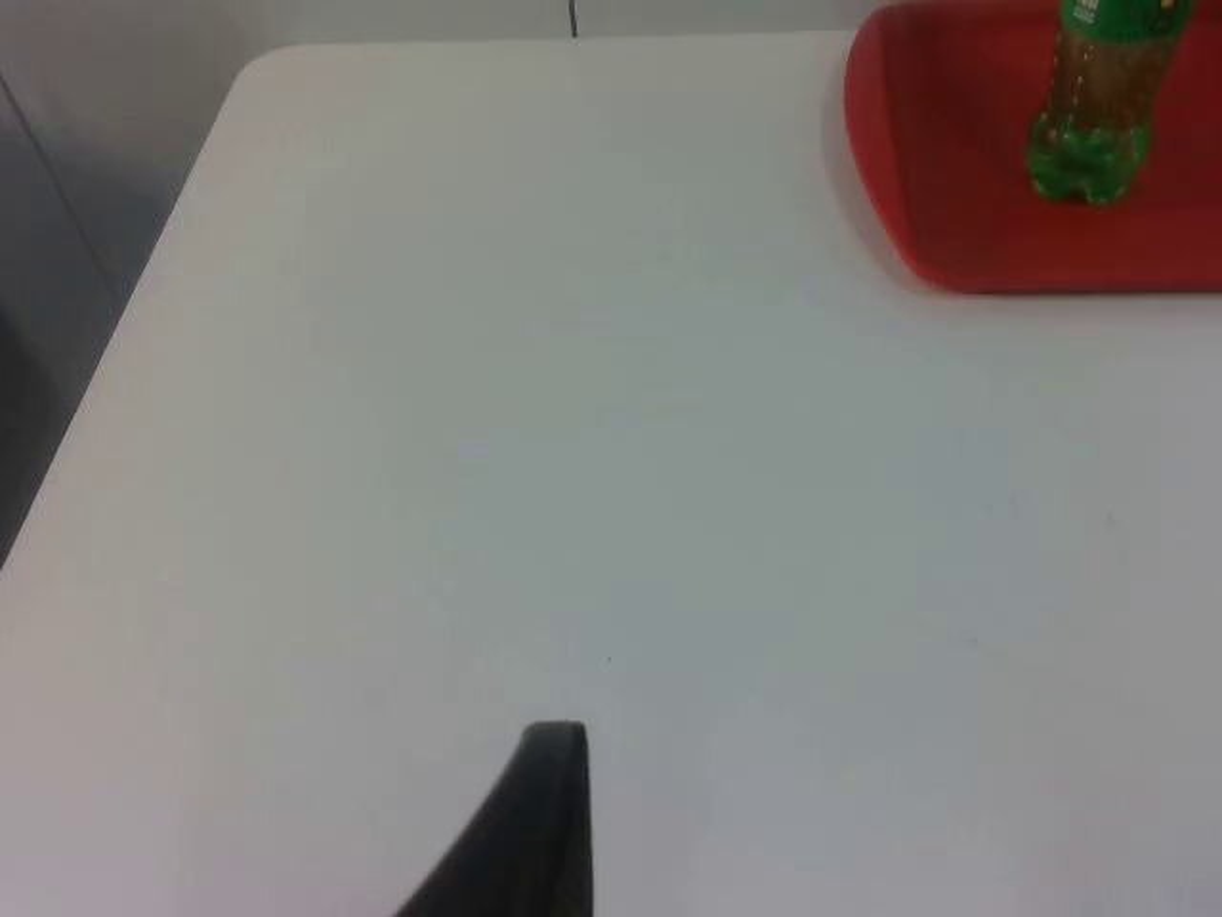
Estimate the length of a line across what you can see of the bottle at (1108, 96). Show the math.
True size ≈ 4.8 cm
Opposite edges: (1053, 83), (1151, 107)
Size in the image = √((1151 - 1053)² + (107 - 83)²) = 101 px
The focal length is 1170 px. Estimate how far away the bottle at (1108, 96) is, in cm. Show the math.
Distance = focal length · true size / size in the image = 1170 · 4.8 / 101 = 55.6 cm
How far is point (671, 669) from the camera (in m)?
0.45
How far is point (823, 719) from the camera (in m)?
0.43
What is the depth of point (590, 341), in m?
0.57
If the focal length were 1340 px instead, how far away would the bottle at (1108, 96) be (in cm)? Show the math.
Distance = focal length · true size / size in the image = 1340 · 4.8 / 101 = 63.7 cm
